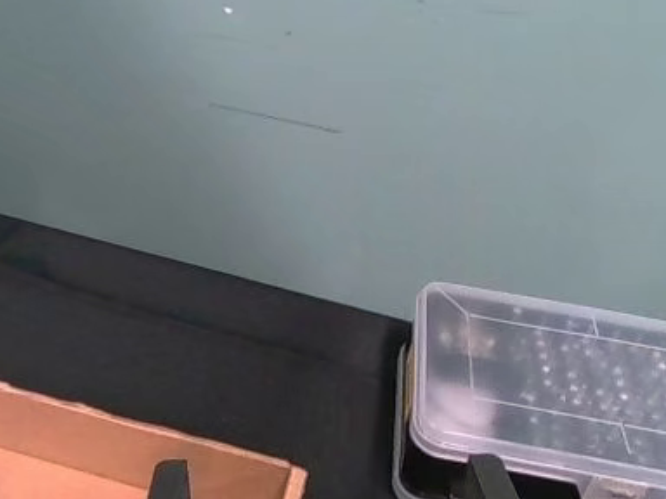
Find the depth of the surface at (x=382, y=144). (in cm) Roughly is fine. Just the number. 61
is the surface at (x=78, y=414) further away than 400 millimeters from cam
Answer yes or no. no
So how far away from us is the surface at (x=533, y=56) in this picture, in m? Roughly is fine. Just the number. 0.53
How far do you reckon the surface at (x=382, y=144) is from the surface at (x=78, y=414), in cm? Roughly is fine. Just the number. 41
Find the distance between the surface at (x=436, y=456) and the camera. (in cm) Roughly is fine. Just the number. 26
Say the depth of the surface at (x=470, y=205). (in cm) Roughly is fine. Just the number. 62
